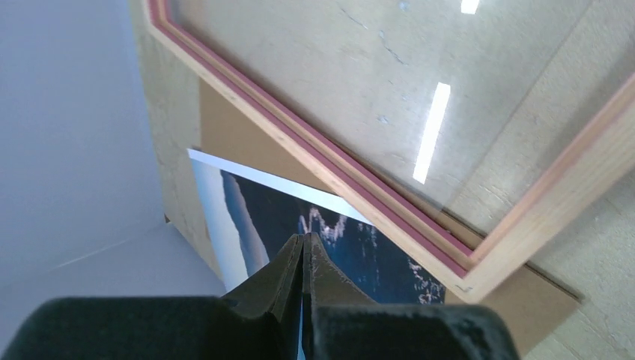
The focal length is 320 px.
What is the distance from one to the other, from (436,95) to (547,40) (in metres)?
0.059

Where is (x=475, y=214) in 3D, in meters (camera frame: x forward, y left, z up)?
(0.200, -0.096, -0.020)

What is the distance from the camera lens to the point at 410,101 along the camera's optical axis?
0.206 meters

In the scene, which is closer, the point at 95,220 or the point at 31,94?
the point at 31,94

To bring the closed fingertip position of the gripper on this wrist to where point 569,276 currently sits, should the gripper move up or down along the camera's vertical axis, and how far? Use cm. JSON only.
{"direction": "down", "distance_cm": 2.6}

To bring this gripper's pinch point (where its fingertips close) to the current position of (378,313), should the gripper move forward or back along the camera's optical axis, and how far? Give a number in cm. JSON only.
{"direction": "back", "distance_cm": 11.6}

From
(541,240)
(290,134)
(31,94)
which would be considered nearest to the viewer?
(541,240)

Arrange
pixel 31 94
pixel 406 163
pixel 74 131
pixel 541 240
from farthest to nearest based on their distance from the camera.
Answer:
pixel 74 131 → pixel 31 94 → pixel 406 163 → pixel 541 240

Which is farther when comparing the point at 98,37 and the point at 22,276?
the point at 22,276

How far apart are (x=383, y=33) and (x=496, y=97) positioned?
81 millimetres

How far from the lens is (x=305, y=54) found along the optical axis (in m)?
0.256

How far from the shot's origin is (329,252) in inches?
12.30

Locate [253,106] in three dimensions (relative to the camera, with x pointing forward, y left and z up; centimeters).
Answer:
(29.9, 6.4, 7.2)

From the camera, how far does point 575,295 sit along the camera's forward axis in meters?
0.175

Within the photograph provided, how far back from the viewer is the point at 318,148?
27.2 cm

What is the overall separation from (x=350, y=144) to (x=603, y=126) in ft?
0.501

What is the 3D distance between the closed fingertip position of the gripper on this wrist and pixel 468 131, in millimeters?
115

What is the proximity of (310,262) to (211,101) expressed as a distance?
0.330 m

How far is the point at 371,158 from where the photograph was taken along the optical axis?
0.244m

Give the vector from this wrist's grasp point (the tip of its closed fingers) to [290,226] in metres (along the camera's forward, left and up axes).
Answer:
(0.198, 0.026, -0.022)

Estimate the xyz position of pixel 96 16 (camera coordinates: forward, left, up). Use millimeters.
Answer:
(477, 338, 250)

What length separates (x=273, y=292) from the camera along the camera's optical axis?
0.078 m

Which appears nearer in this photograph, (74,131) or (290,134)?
(290,134)

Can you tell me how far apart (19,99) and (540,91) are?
0.628 meters

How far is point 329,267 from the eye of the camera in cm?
9.7

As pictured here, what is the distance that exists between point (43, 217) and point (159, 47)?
1.236ft

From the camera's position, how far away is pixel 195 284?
0.625 meters
